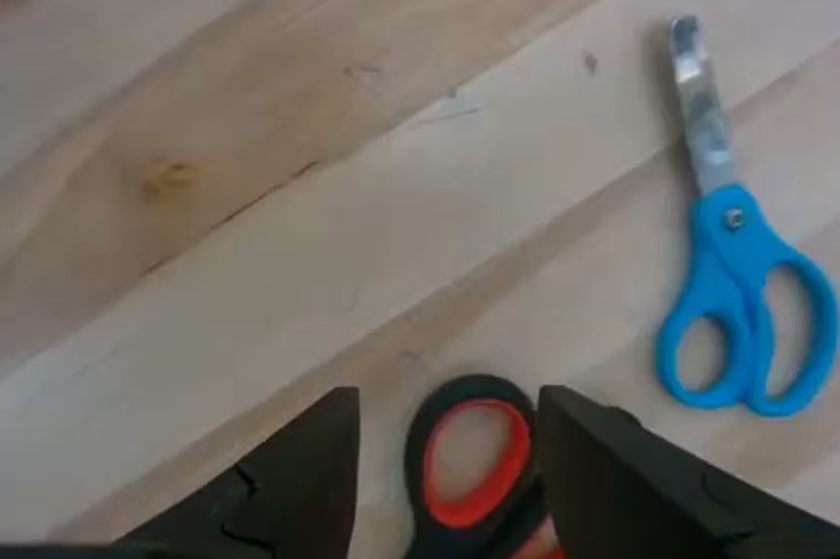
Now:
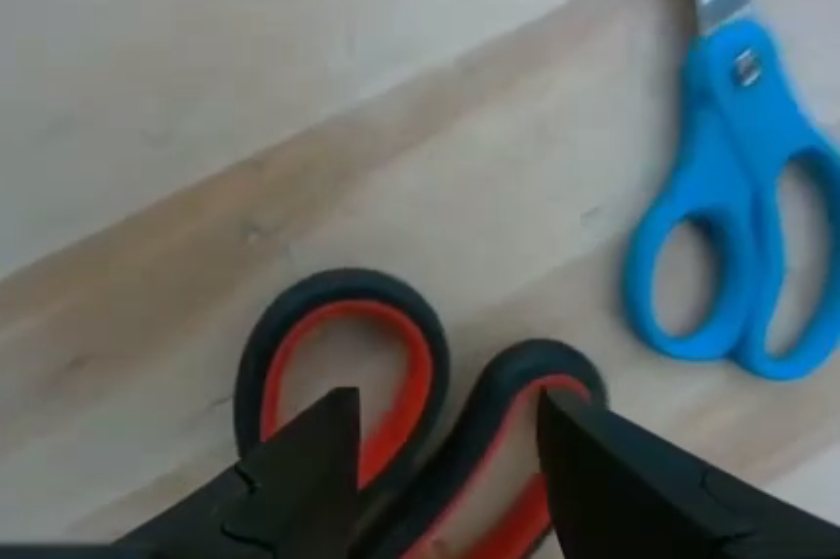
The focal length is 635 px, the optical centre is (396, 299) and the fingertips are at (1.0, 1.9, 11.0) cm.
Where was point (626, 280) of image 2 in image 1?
[657, 359]
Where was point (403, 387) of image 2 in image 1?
[506, 454]
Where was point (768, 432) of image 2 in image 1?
[773, 453]
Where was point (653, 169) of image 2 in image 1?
[673, 286]
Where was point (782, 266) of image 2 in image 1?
[772, 338]
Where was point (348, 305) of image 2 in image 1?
[472, 403]
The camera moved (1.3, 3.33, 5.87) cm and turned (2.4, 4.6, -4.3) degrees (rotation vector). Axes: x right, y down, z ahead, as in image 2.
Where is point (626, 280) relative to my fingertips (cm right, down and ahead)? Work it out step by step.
Same point in image 1: (657, 359)
Lens distortion: small
Without the rotation = (657, 359) rotated by (-2.4, -4.6, 4.3) degrees = (594, 401)
Parallax in y = 401 − 280 = 121 px
Pixels from centre = 401 − 299 = 102 px
Depth = (focal length × move down − pixels from centre × move ahead) ÷ parallax = (635 × 3.33 − 102 × 5.87) ÷ 121 = (2114.55 − 598.74) ÷ 121 = 1515.81 ÷ 121 = 12.5 cm
Right of the camera = (x − centre x) × depth ÷ focal length = (626 − 396) × 12.5 ÷ 635 = 4.5 cm
Down from the camera = (y − centre y) × depth ÷ focal length = (280 − 299) × 12.5 ÷ 635 = -0.4 cm
From the fingertips = (right, down, depth) − fingertips = (4.5, -0.4, 12.5) − (1.0, 1.9, 11.0) = (3.5, -2.3, 1.5) cm
Is that point where the fingertips would close? no
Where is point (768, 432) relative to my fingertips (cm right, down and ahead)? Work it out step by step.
Same point in image 1: (773, 453)
Lens distortion: small
Without the rotation = (773, 453) rotated by (-2.4, -4.6, 4.3) degrees = (698, 500)
Parallax in x = 698 − 768 = -70 px
Pixels from centre = 698 − 396 = 302 px
Depth = (focal length × move right − pixels from centre × move ahead) ÷ parallax = (635 × 1.3 − 302 × 5.87) ÷ (-70) = (825.5 − 1772.74) ÷ (-70) = -947.24 ÷ (-70) = 13.5 cm
Right of the camera = (x − centre x) × depth ÷ focal length = (768 − 396) × 13.5 ÷ 635 = 7.9 cm
Down from the camera = (y − centre y) × depth ÷ focal length = (432 − 299) × 13.5 ÷ 635 = 2.8 cm
From the fingertips = (right, down, depth) − fingertips = (7.9, 2.8, 13.5) − (1.0, 1.9, 11.0) = (6.9, 0.9, 2.5) cm
Is that point where the fingertips would close? no
